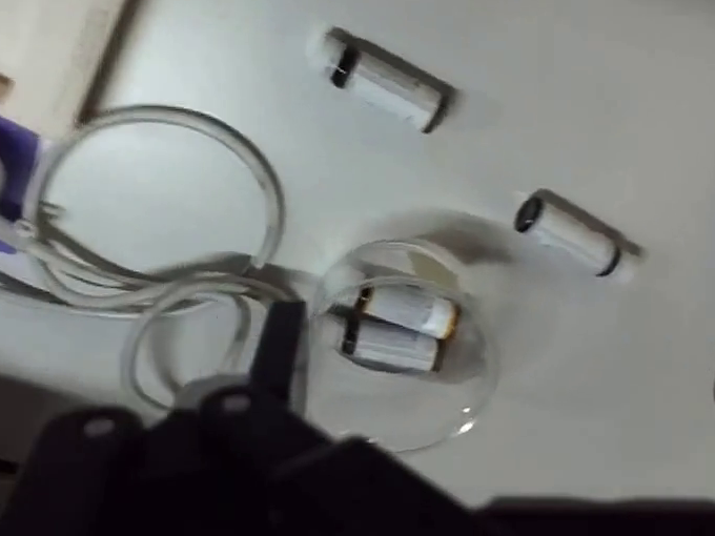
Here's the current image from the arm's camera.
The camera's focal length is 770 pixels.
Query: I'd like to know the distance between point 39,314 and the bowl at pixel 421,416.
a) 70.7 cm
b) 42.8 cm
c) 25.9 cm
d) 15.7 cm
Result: c)
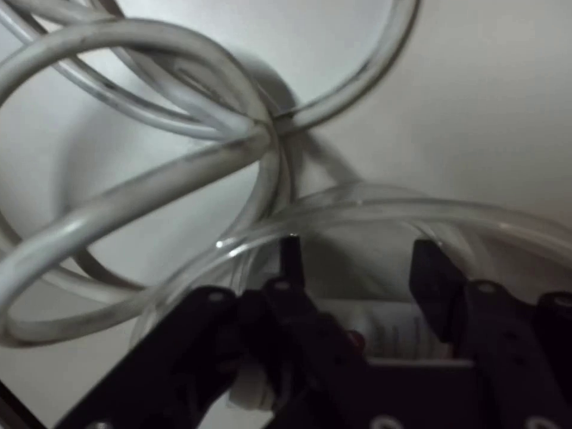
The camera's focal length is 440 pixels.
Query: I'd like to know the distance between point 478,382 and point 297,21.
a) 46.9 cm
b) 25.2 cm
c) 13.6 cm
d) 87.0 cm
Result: c)
